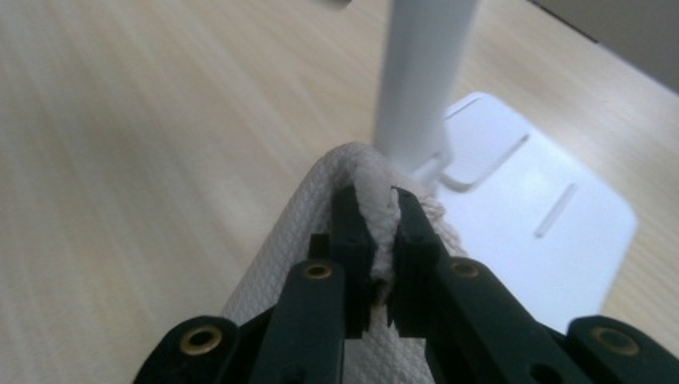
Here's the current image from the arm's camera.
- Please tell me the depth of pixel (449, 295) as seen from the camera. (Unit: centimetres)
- Approx. 6.2 cm
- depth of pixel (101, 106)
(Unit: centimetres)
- Approx. 17.8 cm
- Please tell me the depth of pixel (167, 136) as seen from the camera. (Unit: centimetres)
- Approx. 17.6 cm
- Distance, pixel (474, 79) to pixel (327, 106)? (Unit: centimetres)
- Approx. 14.3 cm
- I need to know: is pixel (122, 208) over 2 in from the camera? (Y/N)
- Y
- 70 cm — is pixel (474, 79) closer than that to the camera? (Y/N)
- Y
